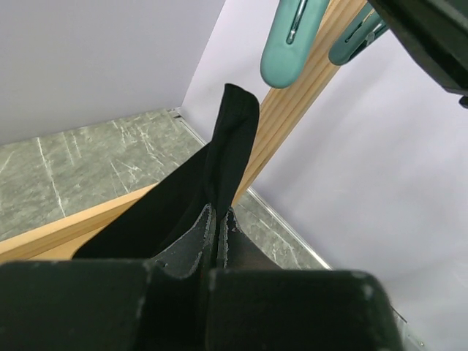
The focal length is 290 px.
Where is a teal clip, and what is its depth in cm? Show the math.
Location: (297, 17)
Edges: (270, 31), (310, 47)
Size in pixels = sqrt((310 - 270)**2 + (47 - 31)**2) = 43 px
Actual size ~ 1.4 cm
Distance = focal length * actual size / size in pixels = 290 * 1.4 / 43 = 9.4 cm
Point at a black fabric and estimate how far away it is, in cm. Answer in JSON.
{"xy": [208, 178], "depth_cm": 14.6}
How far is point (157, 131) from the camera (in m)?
0.71
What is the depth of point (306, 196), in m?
0.70
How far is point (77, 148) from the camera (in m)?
0.56
